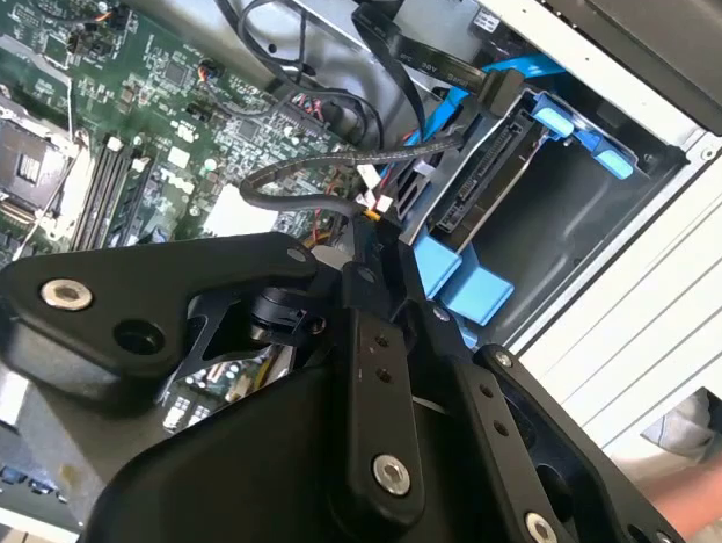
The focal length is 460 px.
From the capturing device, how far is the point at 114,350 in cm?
6.6

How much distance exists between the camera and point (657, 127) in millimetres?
167

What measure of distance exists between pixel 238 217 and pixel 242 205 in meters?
0.011

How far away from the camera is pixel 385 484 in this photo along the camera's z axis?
0.064 metres

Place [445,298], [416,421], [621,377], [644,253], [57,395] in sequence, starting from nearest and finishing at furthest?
1. [57,395]
2. [416,421]
3. [445,298]
4. [644,253]
5. [621,377]

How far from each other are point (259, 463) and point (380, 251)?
95 millimetres

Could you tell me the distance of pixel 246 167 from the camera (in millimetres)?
338

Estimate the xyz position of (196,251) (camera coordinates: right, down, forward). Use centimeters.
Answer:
(-3.4, -0.4, 9.6)

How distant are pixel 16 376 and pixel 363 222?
0.112 meters

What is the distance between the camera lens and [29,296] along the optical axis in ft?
0.218

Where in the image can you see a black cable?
[301, 203]

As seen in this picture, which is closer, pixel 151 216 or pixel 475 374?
pixel 475 374

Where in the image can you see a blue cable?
[451,109]

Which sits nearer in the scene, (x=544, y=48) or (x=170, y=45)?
(x=544, y=48)

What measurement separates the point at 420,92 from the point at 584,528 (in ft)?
0.684

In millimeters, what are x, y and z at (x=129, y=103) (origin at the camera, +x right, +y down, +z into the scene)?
(-164, -119, 321)

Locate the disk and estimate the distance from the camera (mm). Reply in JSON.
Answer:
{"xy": [491, 167], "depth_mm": 197}

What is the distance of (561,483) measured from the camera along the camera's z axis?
0.092 metres

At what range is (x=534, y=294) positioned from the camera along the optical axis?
227 mm

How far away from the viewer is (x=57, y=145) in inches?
13.14
